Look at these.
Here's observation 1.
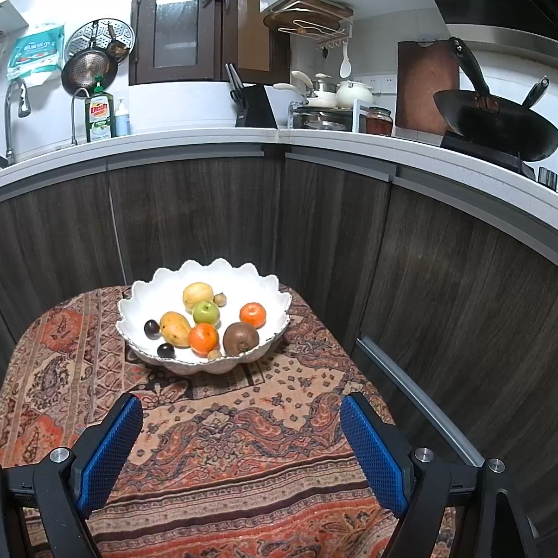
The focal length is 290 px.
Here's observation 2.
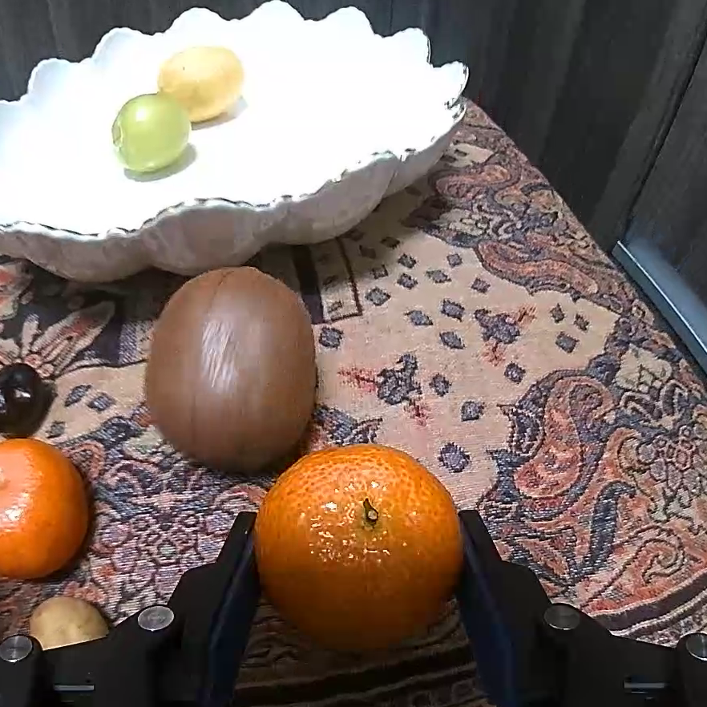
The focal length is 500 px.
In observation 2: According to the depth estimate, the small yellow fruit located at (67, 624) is 112 millimeters from the camera.
